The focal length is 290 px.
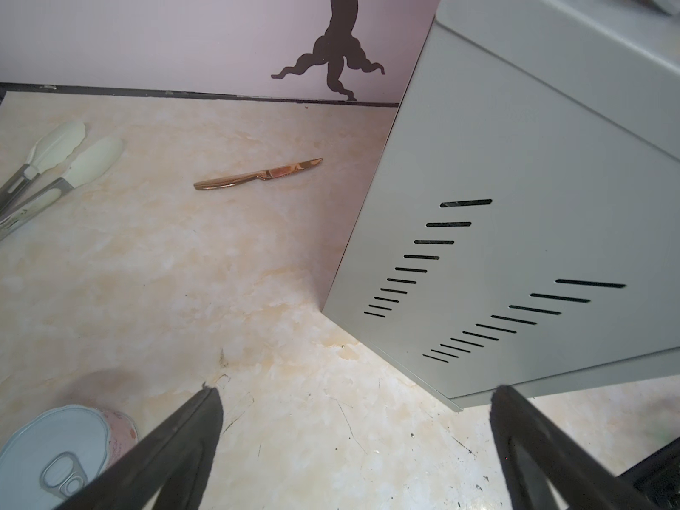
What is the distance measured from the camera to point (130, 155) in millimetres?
449

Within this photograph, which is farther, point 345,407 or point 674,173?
point 345,407

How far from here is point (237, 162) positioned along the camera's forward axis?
0.483 m

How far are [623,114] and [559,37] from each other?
35mm

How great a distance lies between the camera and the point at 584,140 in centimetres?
10.8

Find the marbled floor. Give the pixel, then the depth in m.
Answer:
(162,287), 0.367 m

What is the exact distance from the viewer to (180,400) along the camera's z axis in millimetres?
318

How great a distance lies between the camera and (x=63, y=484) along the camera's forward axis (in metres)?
0.231

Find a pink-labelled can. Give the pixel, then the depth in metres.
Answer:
[52, 455], 0.237 metres

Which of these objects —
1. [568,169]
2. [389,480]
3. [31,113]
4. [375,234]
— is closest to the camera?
[568,169]

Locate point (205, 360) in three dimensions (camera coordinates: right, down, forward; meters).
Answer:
(-0.152, 0.111, 0.338)

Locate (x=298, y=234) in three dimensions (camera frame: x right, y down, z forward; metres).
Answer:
(-0.062, -0.031, 0.441)

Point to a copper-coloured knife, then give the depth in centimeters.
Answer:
[258,175], 47.3 centimeters

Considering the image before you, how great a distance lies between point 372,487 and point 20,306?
0.422 metres

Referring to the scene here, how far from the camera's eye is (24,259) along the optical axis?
354mm

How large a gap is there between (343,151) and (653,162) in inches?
19.12

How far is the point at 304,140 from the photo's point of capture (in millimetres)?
540

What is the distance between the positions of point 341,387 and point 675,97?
13.66 inches

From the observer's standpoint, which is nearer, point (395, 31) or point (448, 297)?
point (448, 297)

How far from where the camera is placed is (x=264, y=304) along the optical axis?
0.381m
